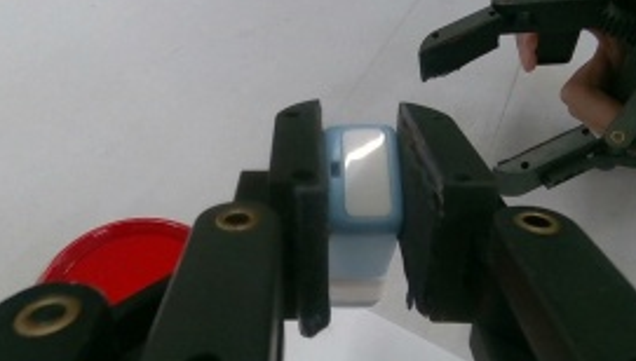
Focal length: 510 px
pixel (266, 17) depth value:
14.5 inches
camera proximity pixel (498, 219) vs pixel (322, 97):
pixel (498, 219)
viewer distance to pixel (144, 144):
10.6 inches
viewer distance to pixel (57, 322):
2.4 inches
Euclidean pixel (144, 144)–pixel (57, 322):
8.6 inches
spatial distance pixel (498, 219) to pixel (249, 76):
10.3 inches
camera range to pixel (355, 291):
4.9 inches
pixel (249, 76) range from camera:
12.7 inches
